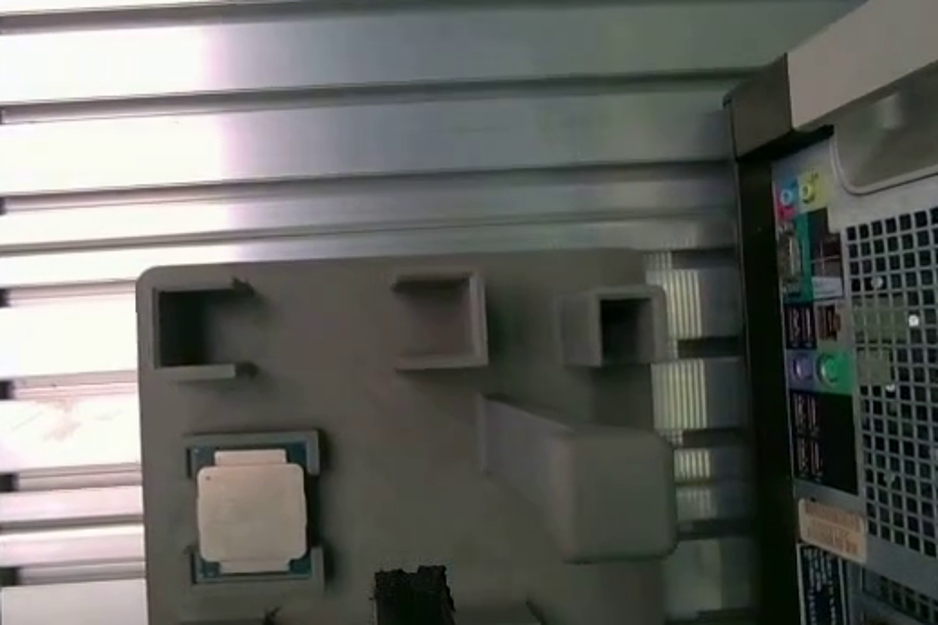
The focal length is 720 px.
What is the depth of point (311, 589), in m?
0.29
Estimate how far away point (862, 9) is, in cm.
22.3
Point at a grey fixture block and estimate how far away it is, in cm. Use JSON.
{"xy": [597, 483], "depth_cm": 16.5}
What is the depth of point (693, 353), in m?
0.32
